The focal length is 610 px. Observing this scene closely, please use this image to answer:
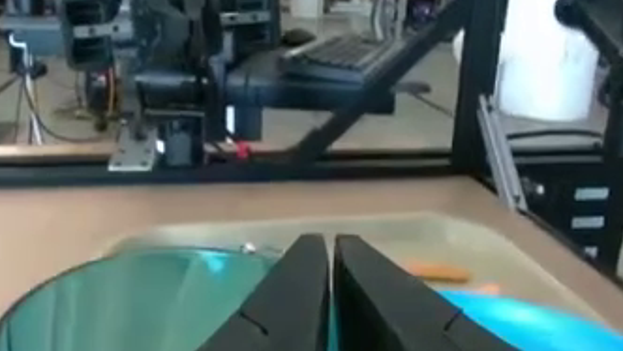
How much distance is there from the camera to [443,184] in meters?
0.796

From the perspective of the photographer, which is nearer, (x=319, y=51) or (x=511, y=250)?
(x=511, y=250)

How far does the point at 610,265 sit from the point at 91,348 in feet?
2.893

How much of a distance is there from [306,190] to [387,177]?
12.1 centimetres

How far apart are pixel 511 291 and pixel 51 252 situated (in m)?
0.414

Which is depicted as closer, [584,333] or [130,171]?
[584,333]

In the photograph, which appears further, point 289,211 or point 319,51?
point 319,51

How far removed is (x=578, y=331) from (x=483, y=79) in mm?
453

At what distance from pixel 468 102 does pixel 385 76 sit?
0.119 meters

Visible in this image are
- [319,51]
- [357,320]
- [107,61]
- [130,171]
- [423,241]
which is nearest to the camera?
[357,320]

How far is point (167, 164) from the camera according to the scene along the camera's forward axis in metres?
0.738

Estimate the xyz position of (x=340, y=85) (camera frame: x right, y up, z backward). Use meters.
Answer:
(0.049, 0.159, -1.076)

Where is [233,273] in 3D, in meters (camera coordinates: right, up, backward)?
(-0.026, -0.032, -0.198)

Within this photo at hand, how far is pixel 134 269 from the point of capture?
191mm

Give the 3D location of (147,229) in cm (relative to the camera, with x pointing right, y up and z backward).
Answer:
(-16.2, -5.3, -59.0)

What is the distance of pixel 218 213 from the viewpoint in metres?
0.666

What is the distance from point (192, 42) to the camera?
479 mm

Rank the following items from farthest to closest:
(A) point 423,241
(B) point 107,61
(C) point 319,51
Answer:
(C) point 319,51 > (A) point 423,241 > (B) point 107,61

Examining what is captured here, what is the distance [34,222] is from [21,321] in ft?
1.671

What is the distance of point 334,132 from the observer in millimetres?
775

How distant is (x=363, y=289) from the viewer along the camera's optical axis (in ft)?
0.272

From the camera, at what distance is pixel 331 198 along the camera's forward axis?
28.78 inches

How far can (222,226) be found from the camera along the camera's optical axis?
0.592 m
